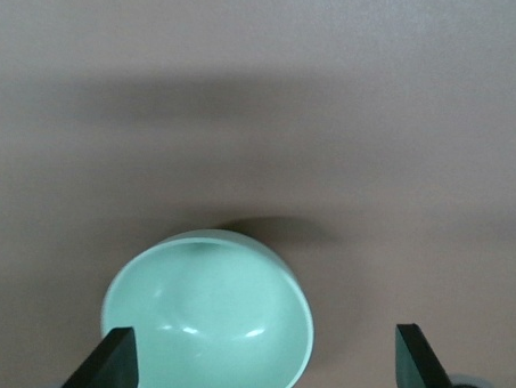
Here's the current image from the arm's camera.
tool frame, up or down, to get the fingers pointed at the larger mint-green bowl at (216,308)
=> down
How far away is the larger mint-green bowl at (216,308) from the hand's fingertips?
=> 17.8 cm
